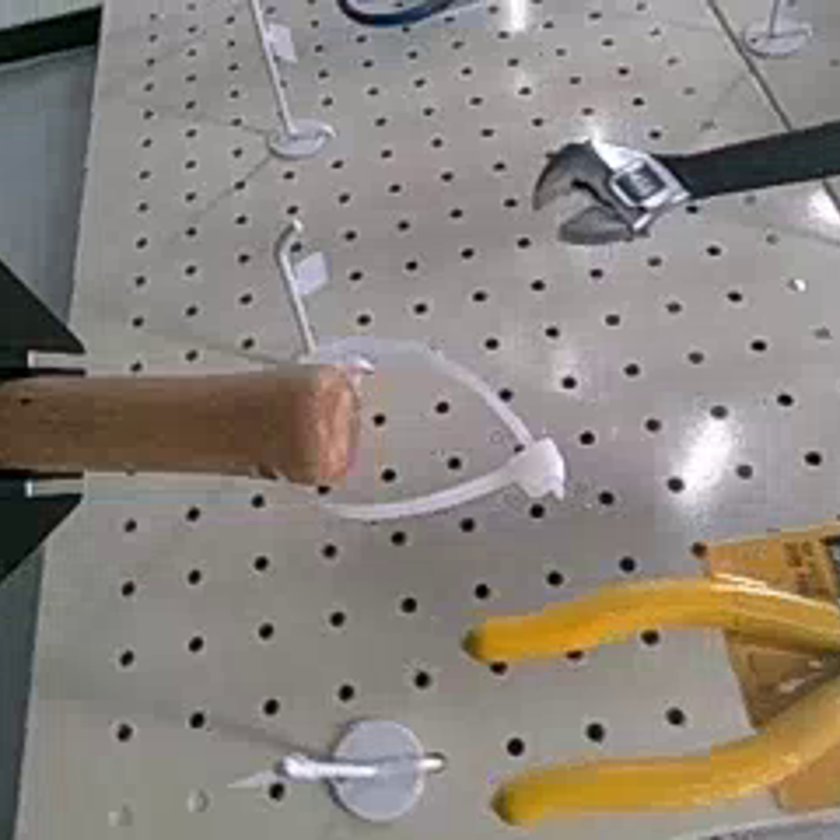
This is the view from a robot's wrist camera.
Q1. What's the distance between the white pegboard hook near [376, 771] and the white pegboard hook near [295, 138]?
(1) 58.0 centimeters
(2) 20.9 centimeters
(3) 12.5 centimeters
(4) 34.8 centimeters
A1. (4)

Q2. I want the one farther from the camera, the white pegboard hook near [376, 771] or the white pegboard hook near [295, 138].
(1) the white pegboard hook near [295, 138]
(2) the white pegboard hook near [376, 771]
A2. (1)

